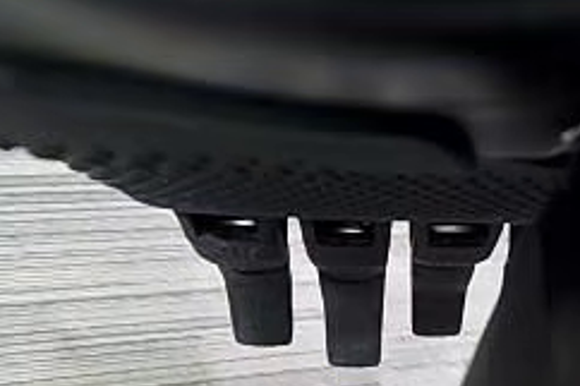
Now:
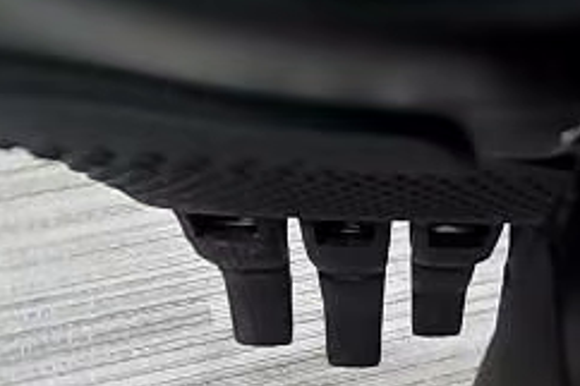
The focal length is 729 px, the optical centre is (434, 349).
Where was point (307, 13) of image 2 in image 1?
on the gripper
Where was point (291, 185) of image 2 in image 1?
on the gripper
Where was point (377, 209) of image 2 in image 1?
on the gripper
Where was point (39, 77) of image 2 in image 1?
on the gripper
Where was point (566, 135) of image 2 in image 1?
on the gripper
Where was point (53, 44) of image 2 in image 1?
on the gripper
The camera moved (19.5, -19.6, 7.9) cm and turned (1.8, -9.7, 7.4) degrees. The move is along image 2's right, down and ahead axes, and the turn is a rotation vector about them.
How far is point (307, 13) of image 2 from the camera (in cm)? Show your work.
Match in image 1: it moves with the camera, so can't triangulate
Depth ≈ 5.6 cm
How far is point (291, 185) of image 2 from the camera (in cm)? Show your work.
Match in image 1: it moves with the camera, so can't triangulate
Depth ≈ 7.9 cm
